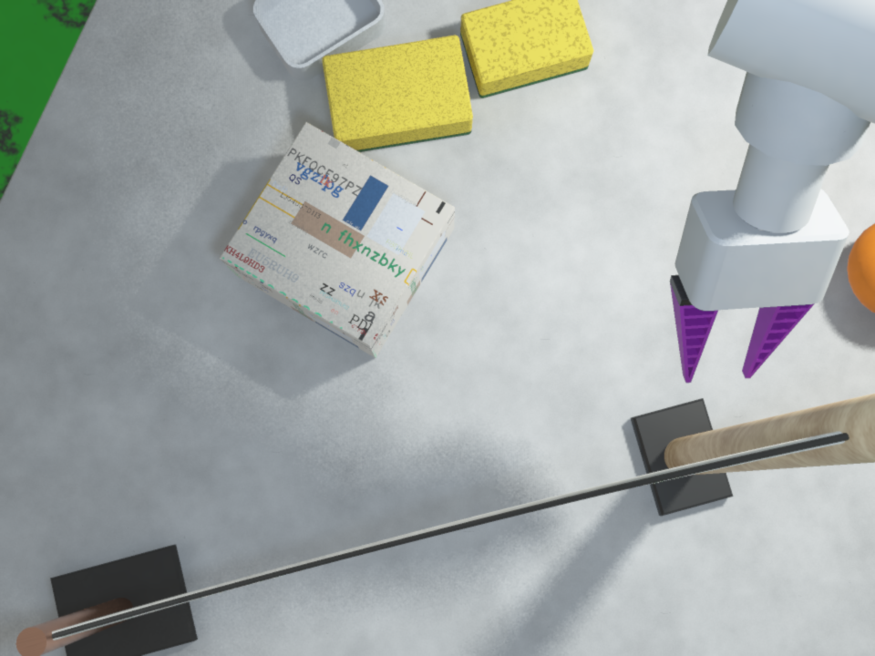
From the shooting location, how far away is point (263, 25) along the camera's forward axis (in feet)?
2.955

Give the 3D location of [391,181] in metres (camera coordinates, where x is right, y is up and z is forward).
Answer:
(-0.035, 0.112, 0.837)

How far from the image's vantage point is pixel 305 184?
0.837 metres

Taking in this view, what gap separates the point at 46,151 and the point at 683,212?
0.535m

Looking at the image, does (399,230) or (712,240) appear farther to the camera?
(399,230)

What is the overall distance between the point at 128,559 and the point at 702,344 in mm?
474

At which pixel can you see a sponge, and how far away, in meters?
[524,44], 0.888 meters

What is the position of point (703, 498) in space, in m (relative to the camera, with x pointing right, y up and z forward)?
(0.209, -0.134, 0.855)

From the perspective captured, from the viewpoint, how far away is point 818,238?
0.600 m

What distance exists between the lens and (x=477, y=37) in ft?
2.916

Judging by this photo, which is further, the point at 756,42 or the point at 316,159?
the point at 316,159

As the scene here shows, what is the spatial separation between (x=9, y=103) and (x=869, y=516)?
1.309 meters

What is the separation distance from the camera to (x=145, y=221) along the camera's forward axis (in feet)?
2.970

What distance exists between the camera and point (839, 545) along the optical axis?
864mm

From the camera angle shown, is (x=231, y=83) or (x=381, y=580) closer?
(x=381, y=580)

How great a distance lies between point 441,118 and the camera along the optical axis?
87.7 cm

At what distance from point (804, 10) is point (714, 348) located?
0.435 m

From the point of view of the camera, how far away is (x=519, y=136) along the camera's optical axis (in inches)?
36.02
